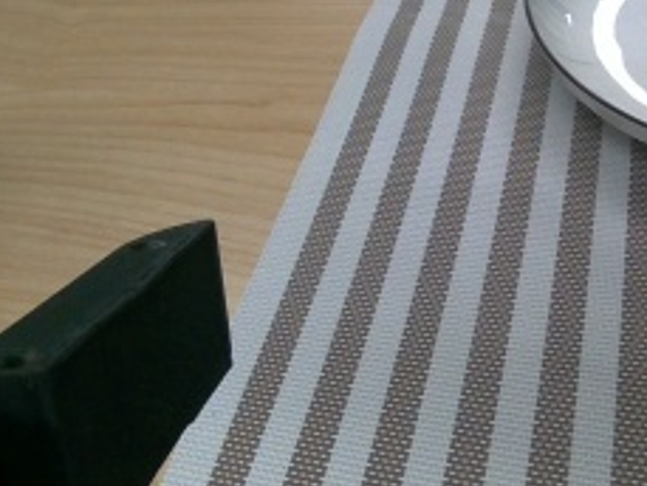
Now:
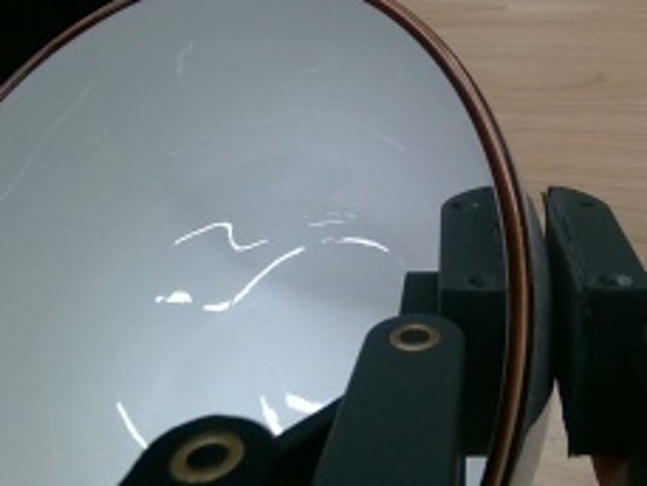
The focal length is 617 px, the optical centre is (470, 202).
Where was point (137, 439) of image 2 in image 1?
out of view
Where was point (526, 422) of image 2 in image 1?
on the gripper
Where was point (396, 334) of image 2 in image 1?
on the gripper
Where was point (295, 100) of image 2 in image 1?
out of view
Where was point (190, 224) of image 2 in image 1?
out of view
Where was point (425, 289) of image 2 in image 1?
on the gripper
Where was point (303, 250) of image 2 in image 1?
out of view
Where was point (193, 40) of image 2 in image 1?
out of view
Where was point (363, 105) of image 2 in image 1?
out of view
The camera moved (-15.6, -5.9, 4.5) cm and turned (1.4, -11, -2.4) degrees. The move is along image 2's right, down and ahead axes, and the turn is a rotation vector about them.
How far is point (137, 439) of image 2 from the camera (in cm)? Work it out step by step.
Same point in image 1: out of view, so can't triangulate
Depth by eye ≈ 16.8 cm
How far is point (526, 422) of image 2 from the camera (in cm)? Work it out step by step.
Same point in image 1: it moves with the camera, so can't triangulate
Depth by eye ≈ 7.6 cm
